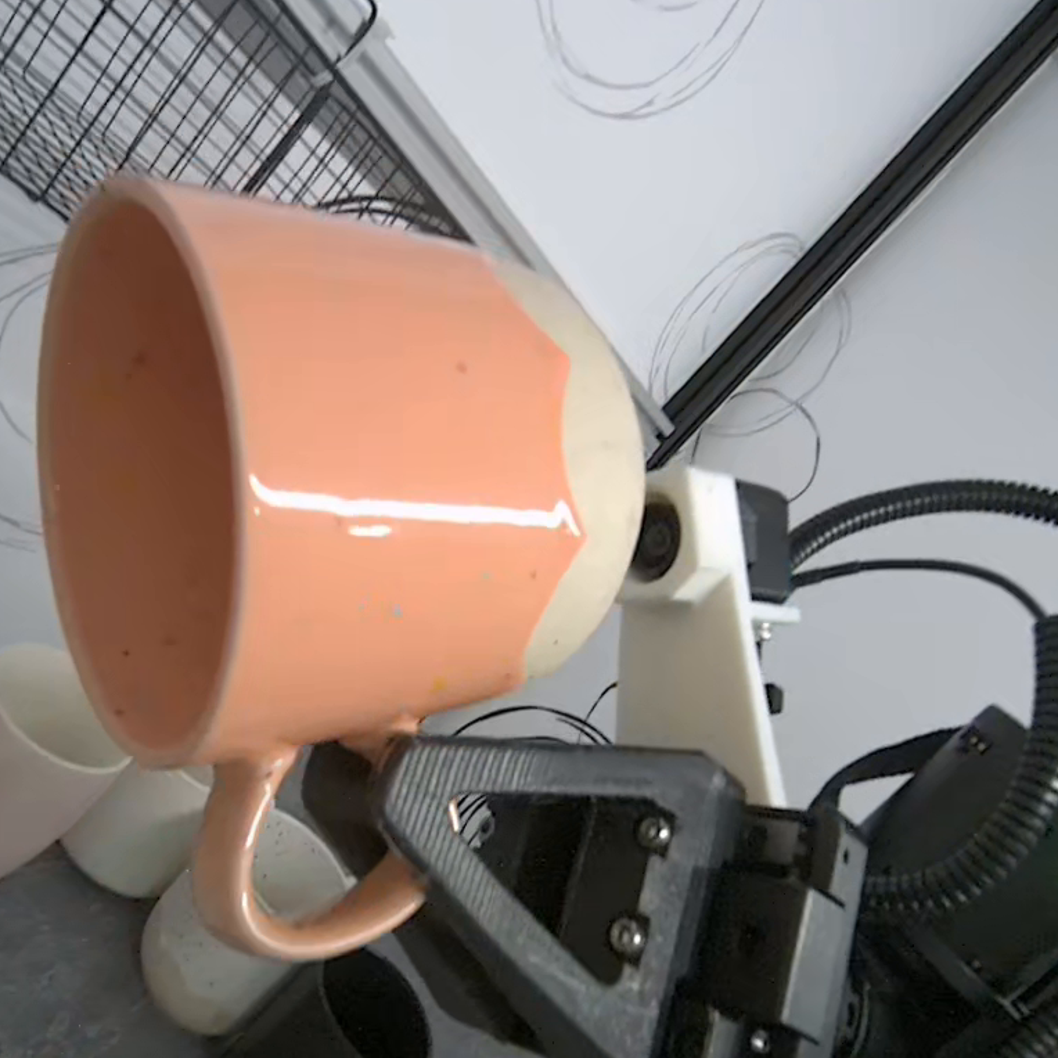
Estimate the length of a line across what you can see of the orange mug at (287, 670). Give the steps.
True span: about 11.4 cm
Edge pixels: (230, 943), (381, 229)
Apparent span = sqrt((381 - 230)^2 + (943 - 229)^2) = 730 px
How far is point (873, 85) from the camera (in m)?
0.75
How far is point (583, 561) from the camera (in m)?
0.17
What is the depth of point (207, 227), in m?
0.13
